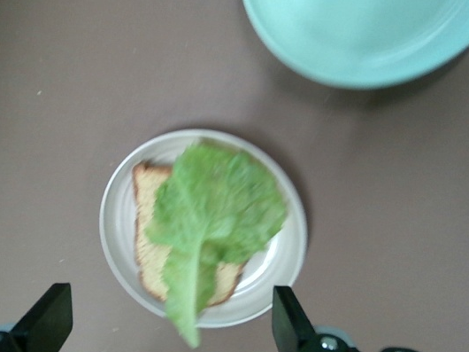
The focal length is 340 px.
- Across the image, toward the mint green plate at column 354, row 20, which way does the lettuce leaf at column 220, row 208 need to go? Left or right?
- right
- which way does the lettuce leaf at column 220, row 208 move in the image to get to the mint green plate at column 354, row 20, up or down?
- up
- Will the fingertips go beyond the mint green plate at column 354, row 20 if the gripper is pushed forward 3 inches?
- no
